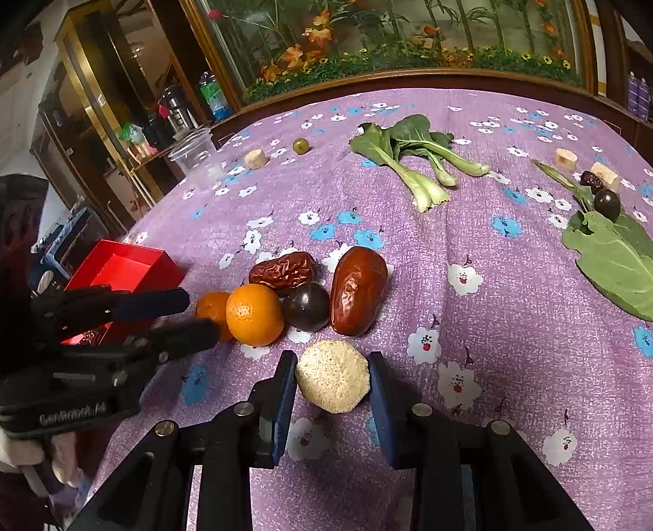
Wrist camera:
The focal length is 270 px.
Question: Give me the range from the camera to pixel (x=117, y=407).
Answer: 2.6 in

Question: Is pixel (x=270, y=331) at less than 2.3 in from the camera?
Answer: no

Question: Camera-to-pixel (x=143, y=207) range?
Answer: 74.0 in

